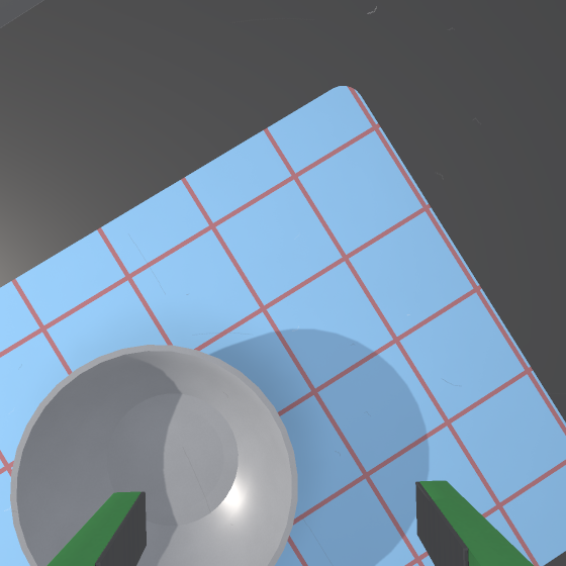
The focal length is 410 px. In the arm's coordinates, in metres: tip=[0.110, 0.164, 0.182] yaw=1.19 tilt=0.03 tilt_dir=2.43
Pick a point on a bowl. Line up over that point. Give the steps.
Bowl: at (163, 450)
Going straight down, the gripper lands at: (275, 376)
Gap right in the picture ≈ -0.065 m
Gap up in the picture ≈ -0.039 m
Picture right, in the arm's axes = (cos(yaw), sin(yaw)) = (cos(1.19), sin(1.19)) = (0.372, 0.928)
Picture up, in the arm's axes = (-sin(yaw), cos(yaw)) = (-0.928, 0.372)
Move = gap right * picture right + gap up * picture up = -0.065 * (0.372, 0.928) + (-0.039) * (-0.928, 0.372) = (0.012, -0.075) m
Target = tip + move = (0.110, 0.164) + (0.012, -0.075) = (0.122, 0.089) m
Length of the move = sqrt(0.012^2 + (-0.075)^2) = 0.076 m
Lined up before the move (within 0.02 m)? 0.076 >= 0.02, so no
